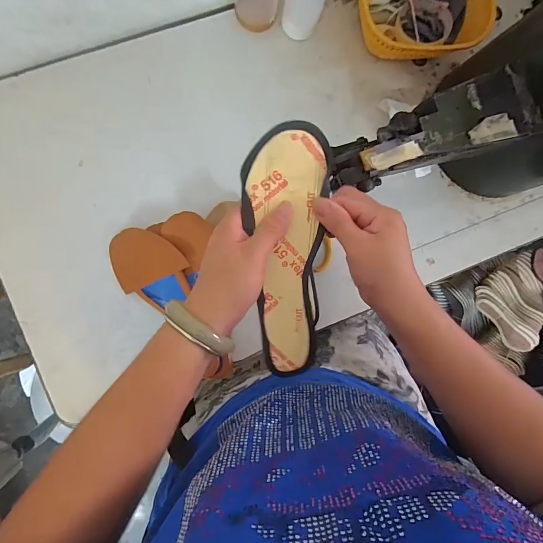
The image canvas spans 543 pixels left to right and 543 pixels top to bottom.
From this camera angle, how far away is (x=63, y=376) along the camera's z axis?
52.3cm

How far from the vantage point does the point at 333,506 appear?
0.203 metres

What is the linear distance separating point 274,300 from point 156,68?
43.5 cm

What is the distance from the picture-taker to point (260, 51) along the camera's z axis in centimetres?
56.2

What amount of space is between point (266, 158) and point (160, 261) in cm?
29.2

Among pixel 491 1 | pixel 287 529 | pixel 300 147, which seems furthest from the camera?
pixel 491 1

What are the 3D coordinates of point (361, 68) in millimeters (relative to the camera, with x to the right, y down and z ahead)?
(150, -338, 593)

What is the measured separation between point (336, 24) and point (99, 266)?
1.787 feet

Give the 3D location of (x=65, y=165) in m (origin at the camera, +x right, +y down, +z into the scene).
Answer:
(-0.313, -0.161, 0.539)

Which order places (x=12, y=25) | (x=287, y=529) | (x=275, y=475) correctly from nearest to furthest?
(x=287, y=529) → (x=275, y=475) → (x=12, y=25)

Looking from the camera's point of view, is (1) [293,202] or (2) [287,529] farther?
(1) [293,202]

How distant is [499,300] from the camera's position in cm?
116.4

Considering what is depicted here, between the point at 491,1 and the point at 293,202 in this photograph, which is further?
the point at 491,1

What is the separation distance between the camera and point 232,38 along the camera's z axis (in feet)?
1.804

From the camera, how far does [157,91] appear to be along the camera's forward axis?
551 millimetres

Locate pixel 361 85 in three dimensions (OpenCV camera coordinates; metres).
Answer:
(0.151, -0.309, 0.592)

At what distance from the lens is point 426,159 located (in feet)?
1.357

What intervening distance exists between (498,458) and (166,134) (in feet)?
1.888

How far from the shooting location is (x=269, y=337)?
352 mm

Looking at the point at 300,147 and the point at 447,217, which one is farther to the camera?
the point at 447,217

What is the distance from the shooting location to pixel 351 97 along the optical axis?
1.939 feet

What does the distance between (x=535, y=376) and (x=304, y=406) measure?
1.261 meters

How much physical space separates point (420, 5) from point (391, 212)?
47.7 centimetres
